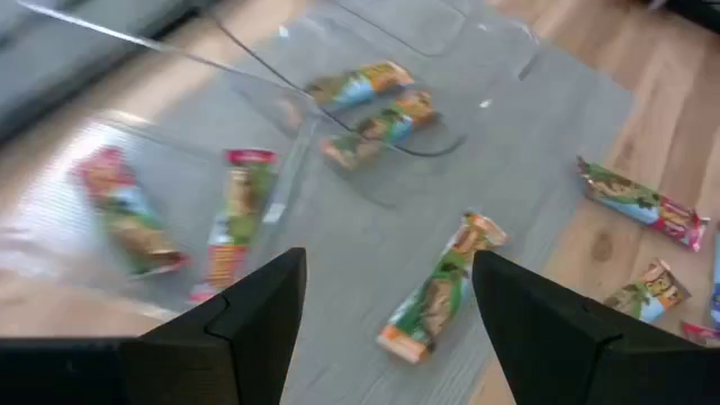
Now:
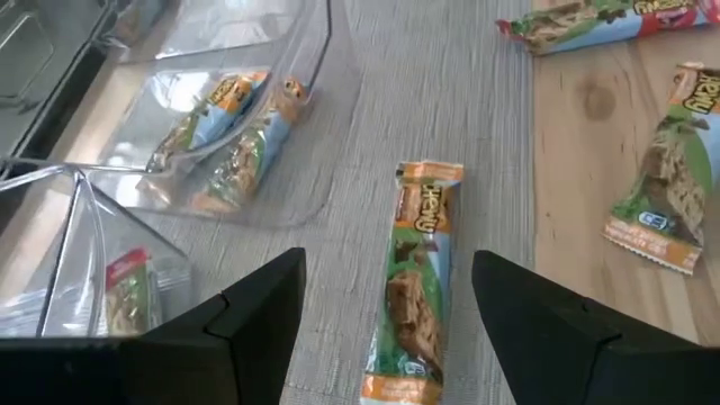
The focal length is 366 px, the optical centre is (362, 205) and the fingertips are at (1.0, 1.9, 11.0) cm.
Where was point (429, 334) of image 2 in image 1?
[441, 323]
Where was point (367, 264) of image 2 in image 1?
[417, 258]
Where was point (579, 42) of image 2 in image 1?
[616, 205]
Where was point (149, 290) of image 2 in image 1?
[269, 186]
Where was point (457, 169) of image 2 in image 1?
[503, 236]
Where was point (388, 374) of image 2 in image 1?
[404, 329]
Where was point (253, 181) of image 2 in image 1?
[372, 156]
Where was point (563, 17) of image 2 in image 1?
[617, 184]
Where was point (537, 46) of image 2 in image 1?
[591, 191]
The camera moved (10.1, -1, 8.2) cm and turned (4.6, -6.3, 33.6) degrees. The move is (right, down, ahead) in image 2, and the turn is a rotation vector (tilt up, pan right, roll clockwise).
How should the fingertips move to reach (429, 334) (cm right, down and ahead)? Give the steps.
Same point in image 1: (441, 323)
Lens distortion: small
Corrected for the turn = (441, 323) rotated by (-4.6, 6.3, -33.6) degrees = (550, 280)
Shift in x = 550 - 429 = 121 px
Pixels from centre = 550 - 362 = 188 px
Depth = (focal length * move right - pixels from centre * move ahead) / shift = (366 * 10.1 - 188 * 8.2) / 121 = (3696.6 - 1541.6) / 121 = 2155 / 121 = 17.8 cm
Right of the camera = (x - centre x) * depth / focal length = (429 - 362) * 17.8 / 366 = 3.3 cm
Down from the camera = (y - centre y) * depth / focal length = (334 - 205) * 17.8 / 366 = 6.3 cm
From the fingertips = (right, down, depth) - fingertips = (3.3, 6.3, 17.8) - (1.0, 1.9, 11.0) = (2.3, 4.4, 6.8) cm
If I closed now, would that point be between the fingertips? no
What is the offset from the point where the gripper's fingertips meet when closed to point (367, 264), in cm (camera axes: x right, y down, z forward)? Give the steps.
Same point in image 1: (417, 258)
Lens distortion: small
Corrected for the turn = (417, 258) rotated by (-4.6, 6.3, -33.6) degrees = (487, 236)
Shift in x = 487 - 367 = 120 px
Pixels from centre = 487 - 362 = 125 px
Depth = (focal length * move right - pixels from centre * move ahead) / shift = (366 * 10.1 - 125 * 8.2) / 120 = (3696.6 - 1025) / 120 = 2671.6 / 120 = 22.3 cm
Right of the camera = (x - centre x) * depth / focal length = (367 - 362) * 22.3 / 366 = 0.3 cm
Down from the camera = (y - centre y) * depth / focal length = (264 - 205) * 22.3 / 366 = 3.6 cm
From the fingertips = (right, down, depth) - fingertips = (0.3, 3.6, 22.3) - (1.0, 1.9, 11.0) = (-0.7, 1.7, 11.3) cm
If I closed now, would that point be between the fingertips? no
